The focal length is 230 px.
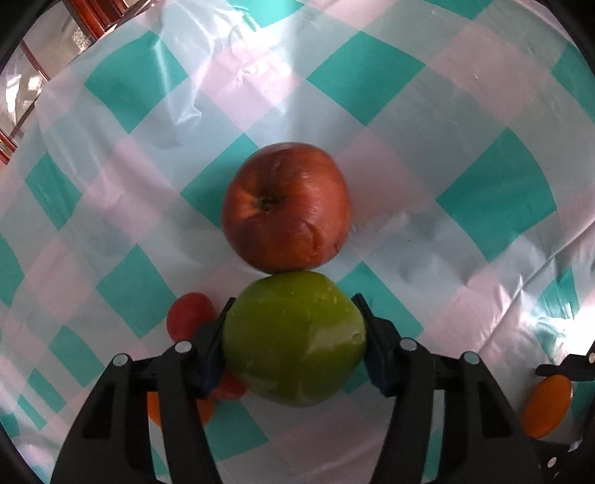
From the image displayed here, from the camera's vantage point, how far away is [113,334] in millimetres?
112

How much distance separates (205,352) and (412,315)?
0.327ft

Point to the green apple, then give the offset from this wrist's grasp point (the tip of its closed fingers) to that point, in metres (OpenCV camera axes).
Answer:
[294, 341], offset (-0.001, -0.005, -0.063)

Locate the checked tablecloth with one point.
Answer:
(483, 209)

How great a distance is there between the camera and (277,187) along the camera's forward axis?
0.085 metres

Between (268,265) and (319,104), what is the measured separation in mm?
97

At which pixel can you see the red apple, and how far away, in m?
(286,207), 0.083 m

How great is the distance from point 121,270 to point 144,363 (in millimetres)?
82

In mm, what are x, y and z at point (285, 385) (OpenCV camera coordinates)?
(-4, 46, 65)

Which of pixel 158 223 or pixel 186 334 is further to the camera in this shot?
pixel 158 223

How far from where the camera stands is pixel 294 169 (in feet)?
0.275

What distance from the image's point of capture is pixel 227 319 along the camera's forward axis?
83 millimetres

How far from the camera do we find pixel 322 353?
0.067m

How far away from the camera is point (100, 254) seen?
114mm

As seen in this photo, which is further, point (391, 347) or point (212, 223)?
point (212, 223)

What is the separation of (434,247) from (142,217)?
17.2 cm

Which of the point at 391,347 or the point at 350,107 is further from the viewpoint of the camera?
the point at 350,107

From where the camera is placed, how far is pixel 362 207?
0.118 meters

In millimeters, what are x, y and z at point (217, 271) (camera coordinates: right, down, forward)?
(-46, 15, 128)

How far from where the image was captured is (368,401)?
0.292ft
